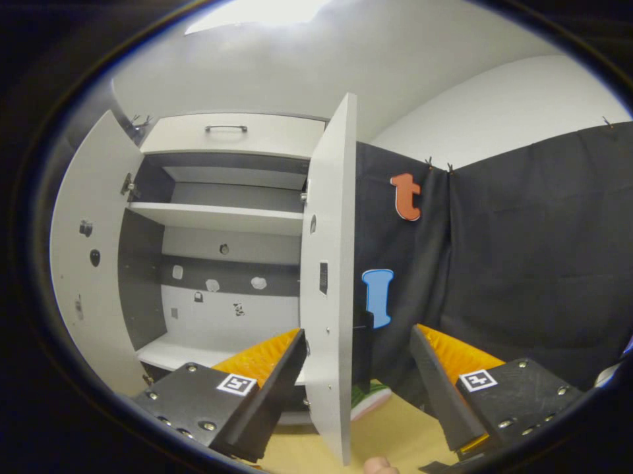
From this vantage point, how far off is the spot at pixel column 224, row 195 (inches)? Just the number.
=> 26.7
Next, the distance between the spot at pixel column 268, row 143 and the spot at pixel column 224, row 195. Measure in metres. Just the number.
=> 0.300
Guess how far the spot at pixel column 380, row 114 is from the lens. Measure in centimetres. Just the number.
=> 163.8
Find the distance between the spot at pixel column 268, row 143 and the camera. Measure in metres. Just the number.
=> 0.476
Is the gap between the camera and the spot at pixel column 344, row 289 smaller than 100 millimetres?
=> No
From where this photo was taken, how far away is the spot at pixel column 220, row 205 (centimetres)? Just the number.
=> 67.3
